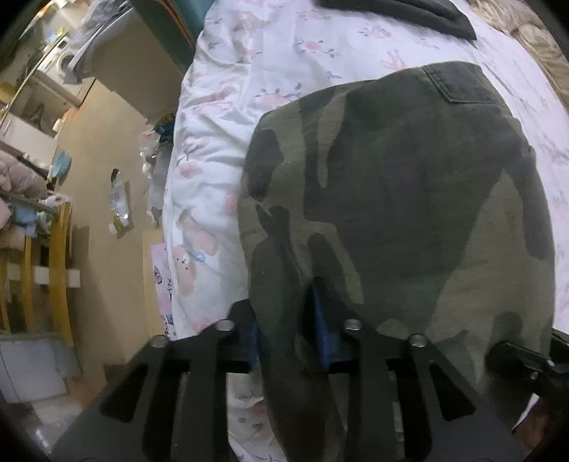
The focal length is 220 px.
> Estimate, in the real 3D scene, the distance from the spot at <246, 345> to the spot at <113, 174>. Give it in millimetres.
1063
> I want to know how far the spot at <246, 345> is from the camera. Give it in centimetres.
7.2
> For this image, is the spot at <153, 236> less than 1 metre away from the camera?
Yep
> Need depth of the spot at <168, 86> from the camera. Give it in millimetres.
519
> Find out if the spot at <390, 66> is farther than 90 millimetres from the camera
Yep
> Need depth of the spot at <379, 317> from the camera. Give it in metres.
0.100
